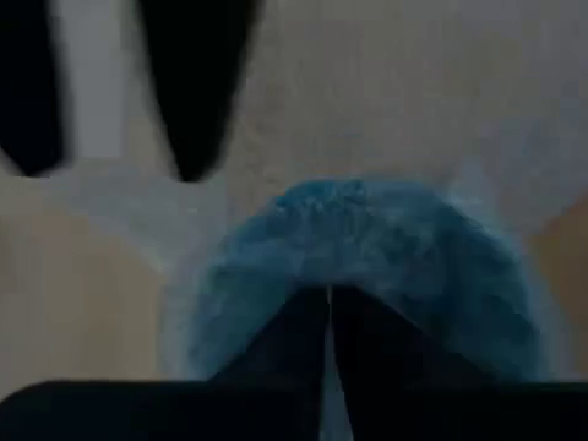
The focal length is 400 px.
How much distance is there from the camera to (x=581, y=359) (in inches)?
7.50

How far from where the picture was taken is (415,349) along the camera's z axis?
6.4cm

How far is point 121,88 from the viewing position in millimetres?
214

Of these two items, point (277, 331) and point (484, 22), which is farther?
point (484, 22)

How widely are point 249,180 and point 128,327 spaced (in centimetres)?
10.3

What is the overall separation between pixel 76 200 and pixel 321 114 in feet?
0.463

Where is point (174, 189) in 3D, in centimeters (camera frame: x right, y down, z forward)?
(-6.4, -1.7, 21.1)

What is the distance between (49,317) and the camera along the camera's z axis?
0.216m

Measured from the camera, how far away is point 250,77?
8.19 inches

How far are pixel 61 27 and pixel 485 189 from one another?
0.243 metres

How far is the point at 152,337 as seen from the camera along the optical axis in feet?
0.690

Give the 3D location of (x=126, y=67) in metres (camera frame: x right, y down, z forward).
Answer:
(-0.092, -0.083, 0.215)

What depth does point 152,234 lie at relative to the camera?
0.212 meters

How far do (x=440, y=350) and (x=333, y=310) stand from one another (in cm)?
2.8

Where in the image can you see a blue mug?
(365,265)

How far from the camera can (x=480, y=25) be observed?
198mm

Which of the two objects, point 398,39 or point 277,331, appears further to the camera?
point 398,39
